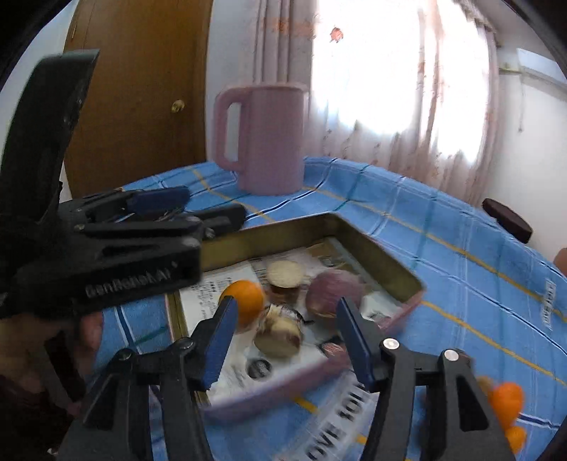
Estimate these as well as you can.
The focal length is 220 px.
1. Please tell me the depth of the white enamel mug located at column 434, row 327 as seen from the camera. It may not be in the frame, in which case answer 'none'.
none
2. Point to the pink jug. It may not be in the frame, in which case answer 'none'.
column 266, row 138
